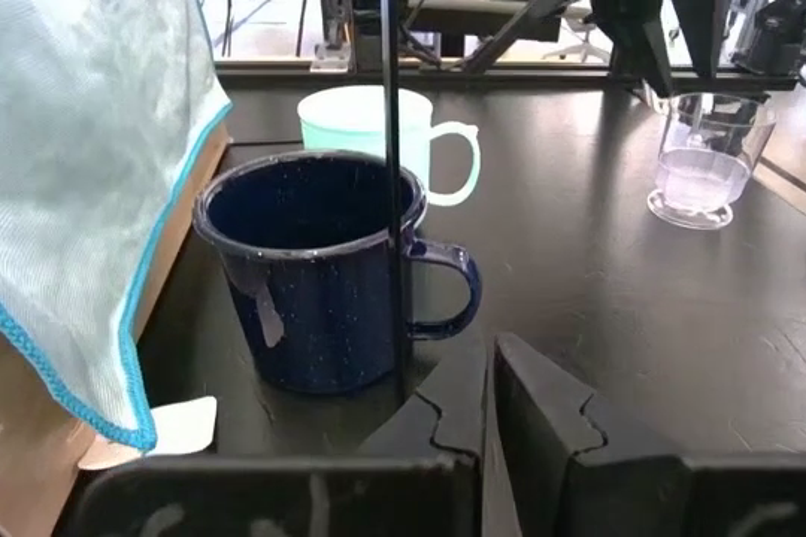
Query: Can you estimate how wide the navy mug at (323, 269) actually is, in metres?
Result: 0.090 metres
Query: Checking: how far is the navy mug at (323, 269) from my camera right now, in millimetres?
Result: 191 millimetres
